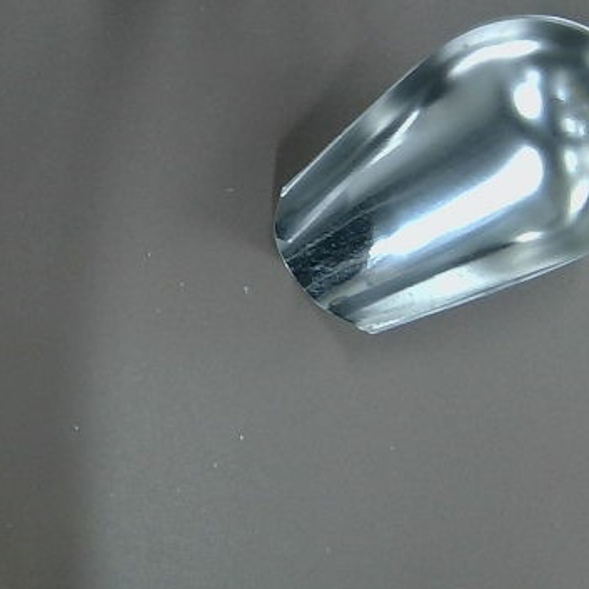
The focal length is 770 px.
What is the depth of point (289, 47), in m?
0.322
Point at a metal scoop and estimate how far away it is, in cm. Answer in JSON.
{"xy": [503, 159], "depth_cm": 30.1}
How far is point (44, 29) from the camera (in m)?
0.320
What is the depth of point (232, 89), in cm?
32.2
